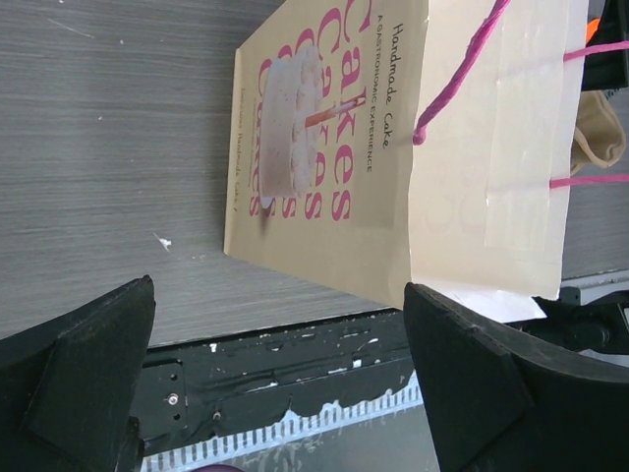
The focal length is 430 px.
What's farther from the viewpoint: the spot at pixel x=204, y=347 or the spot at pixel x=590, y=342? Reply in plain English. Probably the spot at pixel x=590, y=342.
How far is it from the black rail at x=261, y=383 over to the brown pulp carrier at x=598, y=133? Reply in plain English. Around 518mm, point to point.
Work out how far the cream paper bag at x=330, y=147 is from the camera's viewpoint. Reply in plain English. Estimated at 260mm.
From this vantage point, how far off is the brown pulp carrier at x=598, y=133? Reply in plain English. 561mm from the camera.
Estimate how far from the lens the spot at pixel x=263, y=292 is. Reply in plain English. That's 455mm.
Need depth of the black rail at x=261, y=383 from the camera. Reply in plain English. 457mm.
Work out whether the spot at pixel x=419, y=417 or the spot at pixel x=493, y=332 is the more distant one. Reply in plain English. The spot at pixel x=419, y=417 is deeper.
